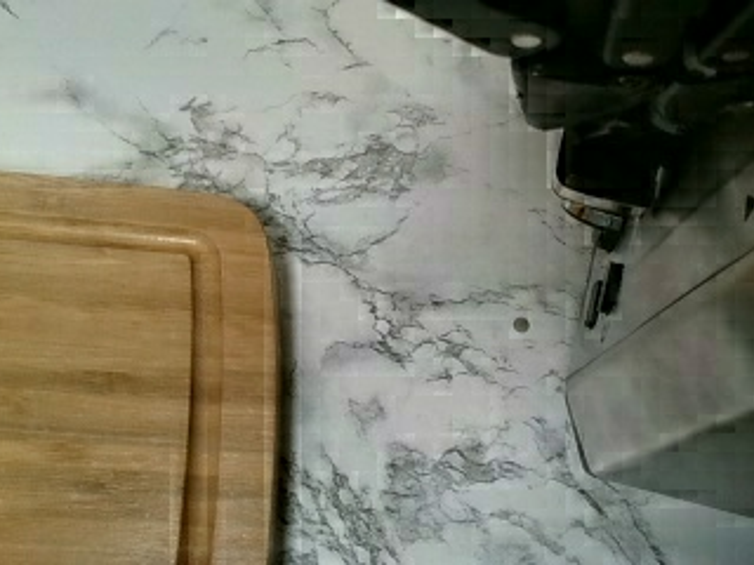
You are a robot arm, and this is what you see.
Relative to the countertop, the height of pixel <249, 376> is 0.7 in.
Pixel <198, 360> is 0.7 in above the countertop.
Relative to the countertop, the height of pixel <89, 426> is 0.7 in.
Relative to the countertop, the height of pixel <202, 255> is 0.7 in.
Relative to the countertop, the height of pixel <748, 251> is 5.6 in.
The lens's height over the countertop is 10.0 in.
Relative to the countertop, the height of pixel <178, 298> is 0.7 in.
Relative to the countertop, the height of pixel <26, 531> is 0.7 in.
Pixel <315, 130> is 0.0 in above the countertop.
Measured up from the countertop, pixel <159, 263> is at 0.7 in.
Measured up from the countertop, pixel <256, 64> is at 0.0 in.
